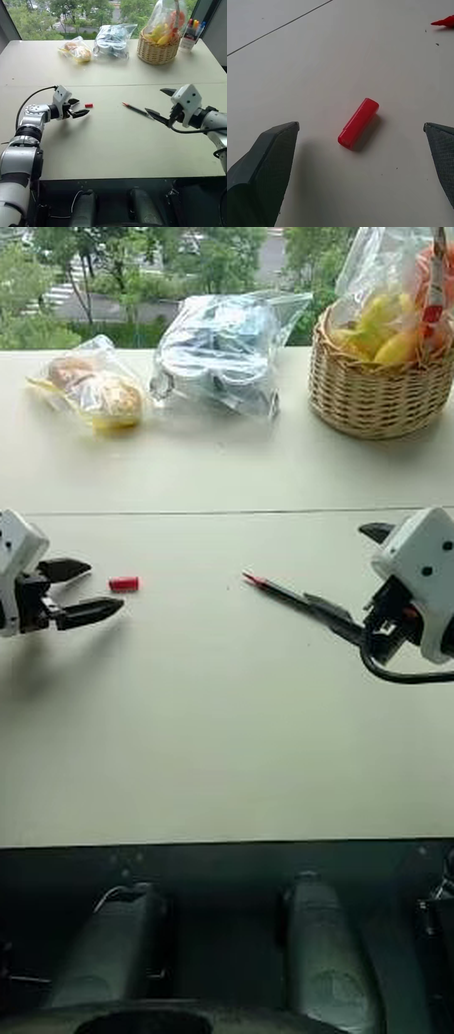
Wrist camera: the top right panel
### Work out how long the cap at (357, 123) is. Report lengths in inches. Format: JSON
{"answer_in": 1.3}

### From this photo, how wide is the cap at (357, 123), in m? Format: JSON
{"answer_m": 0.010}

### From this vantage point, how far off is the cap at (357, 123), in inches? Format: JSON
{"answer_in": 4.2}

